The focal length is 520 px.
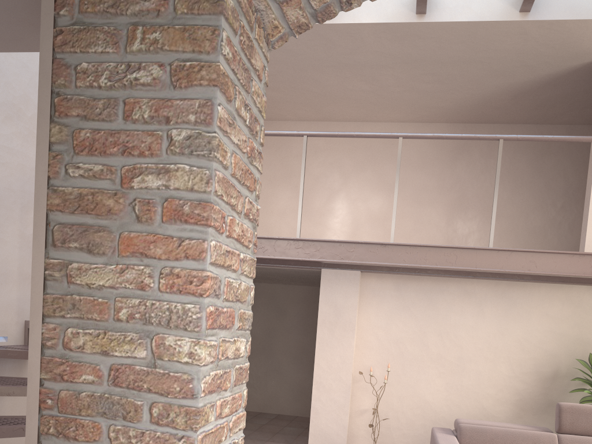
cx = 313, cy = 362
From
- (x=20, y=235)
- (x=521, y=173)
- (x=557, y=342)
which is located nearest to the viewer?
(x=20, y=235)

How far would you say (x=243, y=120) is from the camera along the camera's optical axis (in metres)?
1.37

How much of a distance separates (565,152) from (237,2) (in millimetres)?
6777

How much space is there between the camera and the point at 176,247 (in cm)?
122

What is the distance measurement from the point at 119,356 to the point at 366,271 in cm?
442

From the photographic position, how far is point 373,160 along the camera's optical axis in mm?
7196

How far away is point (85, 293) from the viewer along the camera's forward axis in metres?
1.27

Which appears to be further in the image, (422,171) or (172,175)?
(422,171)

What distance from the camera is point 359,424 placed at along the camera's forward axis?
5612 millimetres

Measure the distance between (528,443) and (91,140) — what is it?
4038 mm

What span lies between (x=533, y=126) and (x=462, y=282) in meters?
3.02

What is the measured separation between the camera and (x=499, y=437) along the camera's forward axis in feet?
14.4

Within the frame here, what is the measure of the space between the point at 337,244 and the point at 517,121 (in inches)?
146

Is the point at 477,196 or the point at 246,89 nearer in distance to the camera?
the point at 246,89

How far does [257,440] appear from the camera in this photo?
6.31m

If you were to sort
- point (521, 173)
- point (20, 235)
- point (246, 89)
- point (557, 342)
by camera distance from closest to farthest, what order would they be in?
1. point (246, 89)
2. point (20, 235)
3. point (557, 342)
4. point (521, 173)

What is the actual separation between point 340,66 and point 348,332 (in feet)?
9.60

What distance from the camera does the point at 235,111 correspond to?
131 centimetres

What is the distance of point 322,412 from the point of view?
5.48 meters

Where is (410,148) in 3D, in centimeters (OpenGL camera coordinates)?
(131, 289, -711)

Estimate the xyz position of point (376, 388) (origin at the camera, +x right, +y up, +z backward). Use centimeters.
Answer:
(66, -28, -556)

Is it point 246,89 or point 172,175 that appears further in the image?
point 246,89

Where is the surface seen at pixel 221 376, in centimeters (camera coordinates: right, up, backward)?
(-24, -4, -137)
